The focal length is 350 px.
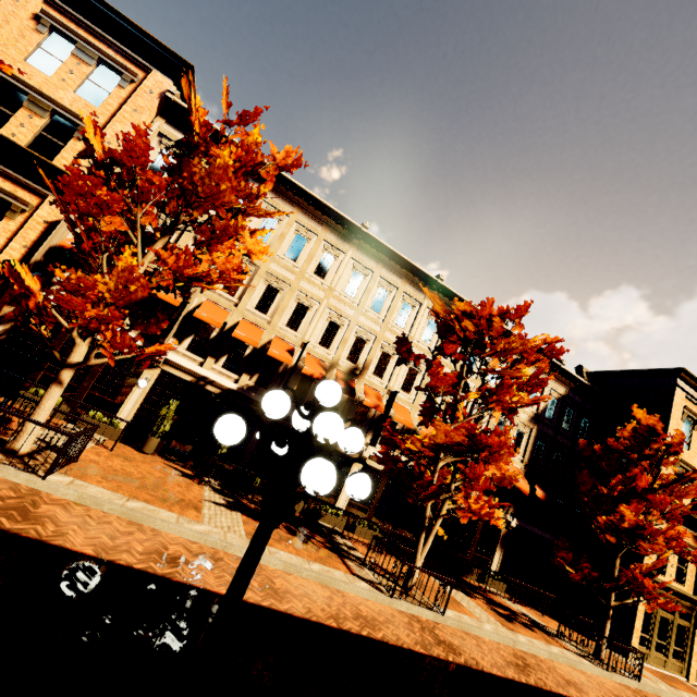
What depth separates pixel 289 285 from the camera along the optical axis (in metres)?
16.7

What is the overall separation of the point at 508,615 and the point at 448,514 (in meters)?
6.72

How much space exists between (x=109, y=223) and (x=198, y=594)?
783 centimetres

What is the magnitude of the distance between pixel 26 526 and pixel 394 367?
1471cm

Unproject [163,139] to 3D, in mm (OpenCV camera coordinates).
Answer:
(-8024, -9065, 15148)

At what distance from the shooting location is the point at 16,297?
8.40 m

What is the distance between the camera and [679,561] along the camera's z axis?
19047 mm

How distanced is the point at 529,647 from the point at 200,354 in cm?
1593

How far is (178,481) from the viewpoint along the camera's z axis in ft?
38.2

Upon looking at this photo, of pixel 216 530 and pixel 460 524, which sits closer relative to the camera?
pixel 216 530

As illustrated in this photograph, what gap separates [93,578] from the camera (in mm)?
5398

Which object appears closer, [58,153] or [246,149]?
[246,149]

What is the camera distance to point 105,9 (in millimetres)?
14109

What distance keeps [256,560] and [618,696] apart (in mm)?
15786

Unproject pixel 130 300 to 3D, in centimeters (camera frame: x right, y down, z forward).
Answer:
(-522, -116, 834)

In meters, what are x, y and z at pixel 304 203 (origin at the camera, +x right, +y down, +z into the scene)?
(-2.17, -7.14, 17.12)

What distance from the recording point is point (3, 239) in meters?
12.6

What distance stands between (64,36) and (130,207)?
12155 millimetres

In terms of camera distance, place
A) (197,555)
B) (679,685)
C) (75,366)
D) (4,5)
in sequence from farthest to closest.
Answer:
(679,685)
(4,5)
(75,366)
(197,555)

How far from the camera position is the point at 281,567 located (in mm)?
8867

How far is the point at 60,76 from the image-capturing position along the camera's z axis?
540 inches

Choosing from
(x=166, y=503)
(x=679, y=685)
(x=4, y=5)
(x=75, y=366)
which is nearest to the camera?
(x=75, y=366)

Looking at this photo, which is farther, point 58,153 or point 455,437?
point 58,153
